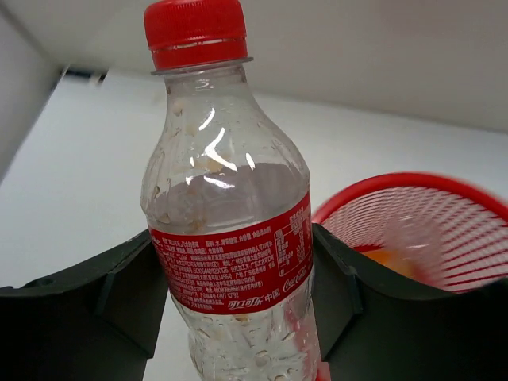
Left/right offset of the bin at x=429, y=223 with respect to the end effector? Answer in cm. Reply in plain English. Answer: I need to move sideways to line up with the bin at x=429, y=223, and the move is 21.7 centimeters right.
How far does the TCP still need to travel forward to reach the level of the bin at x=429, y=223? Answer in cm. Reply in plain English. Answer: The along-axis distance from the fingertips to the bin at x=429, y=223 works out to 13.0 centimeters.
